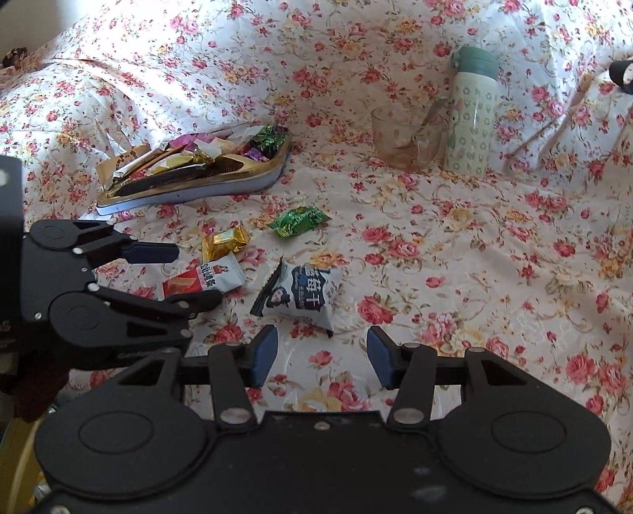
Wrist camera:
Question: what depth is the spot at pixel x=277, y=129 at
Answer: 41.2 cm.

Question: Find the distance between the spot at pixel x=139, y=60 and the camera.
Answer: 35.7 cm.

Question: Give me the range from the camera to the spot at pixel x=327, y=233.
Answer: 28.3 cm.

